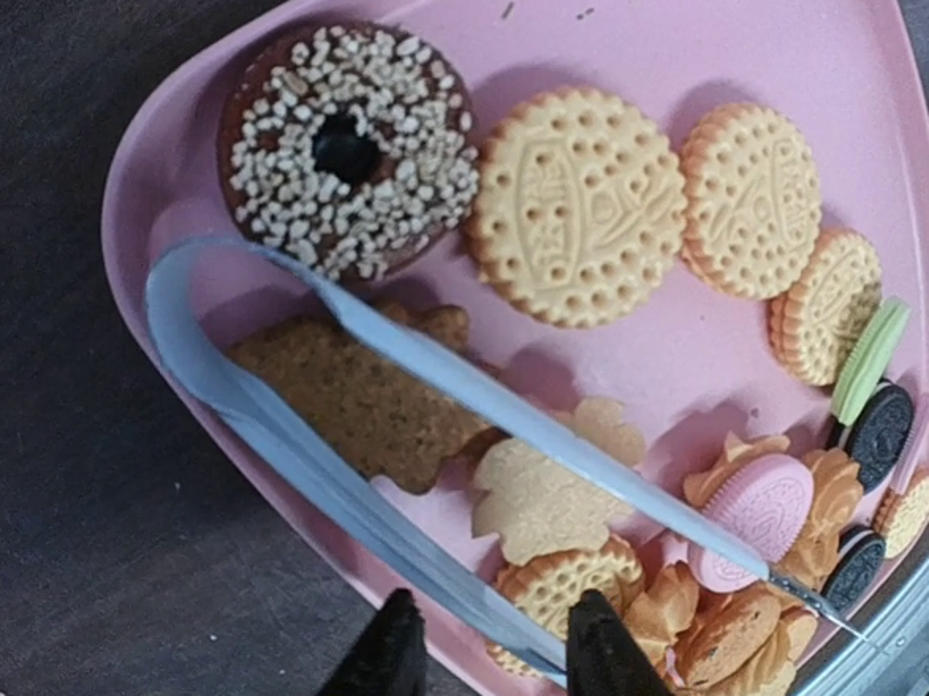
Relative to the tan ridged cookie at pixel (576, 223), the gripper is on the left.
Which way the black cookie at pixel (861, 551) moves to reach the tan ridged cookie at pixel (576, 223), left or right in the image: left.
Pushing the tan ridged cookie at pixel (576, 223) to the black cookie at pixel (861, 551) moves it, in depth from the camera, farther
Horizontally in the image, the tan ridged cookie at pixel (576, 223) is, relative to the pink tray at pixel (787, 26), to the left.
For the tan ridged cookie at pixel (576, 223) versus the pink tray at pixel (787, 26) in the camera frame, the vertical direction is down.
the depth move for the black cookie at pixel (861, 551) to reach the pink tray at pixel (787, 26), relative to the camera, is closer
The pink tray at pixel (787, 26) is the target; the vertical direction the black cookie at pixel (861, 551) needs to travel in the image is up.
